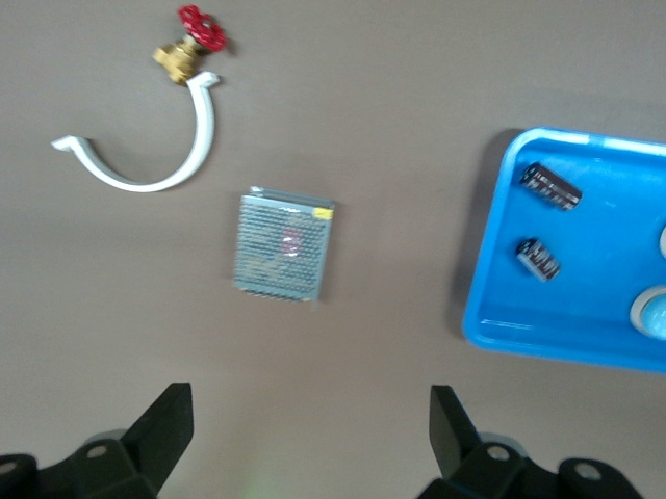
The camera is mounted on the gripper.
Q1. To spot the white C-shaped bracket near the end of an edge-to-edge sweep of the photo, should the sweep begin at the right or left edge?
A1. right

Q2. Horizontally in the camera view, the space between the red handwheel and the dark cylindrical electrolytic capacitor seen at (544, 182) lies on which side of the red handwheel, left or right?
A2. right

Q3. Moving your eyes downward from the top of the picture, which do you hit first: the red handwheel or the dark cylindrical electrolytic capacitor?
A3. the red handwheel

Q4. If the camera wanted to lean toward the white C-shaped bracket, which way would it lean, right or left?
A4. left

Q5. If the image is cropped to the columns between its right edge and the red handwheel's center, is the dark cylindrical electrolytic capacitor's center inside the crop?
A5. yes

